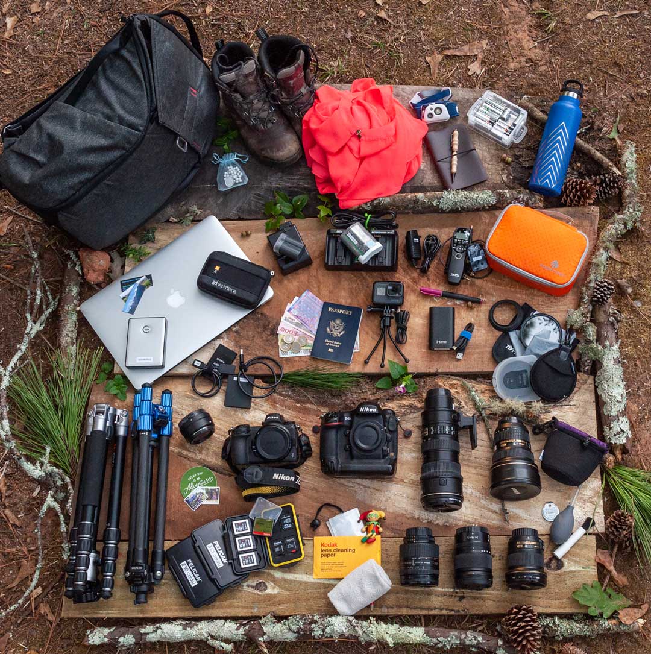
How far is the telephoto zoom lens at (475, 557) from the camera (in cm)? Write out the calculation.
Edge pixels: (472, 526), (473, 590)
True size: about 26.9 cm
Apparent size = sqrt((473 - 472)^2 + (590 - 526)^2) = 64 px
Focal length: about 600 px
Depth = focal length * true size / apparent size = 600 * 26.9 / 64 = 252.2 cm
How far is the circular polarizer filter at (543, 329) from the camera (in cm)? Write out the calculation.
Edge pixels: (519, 330), (562, 330)
True size: about 20.5 cm
Apparent size = 562 - 519 = 43 px
Depth = focal length * true size / apparent size = 600 * 20.5 / 43 = 286.0 cm
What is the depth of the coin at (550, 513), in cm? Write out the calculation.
Edge pixels: (555, 504), (543, 518)
True size: about 8.4 cm
Apparent size = sqrt((555 - 543)^2 + (518 - 504)^2) = 18 px
Depth = focal length * true size / apparent size = 600 * 8.4 / 18 = 280.0 cm
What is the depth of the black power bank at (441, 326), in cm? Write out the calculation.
Edge pixels: (441, 306), (441, 350)
True size: about 21.1 cm
Apparent size = 350 - 306 = 44 px
Depth = focal length * true size / apparent size = 600 * 21.1 / 44 = 287.7 cm
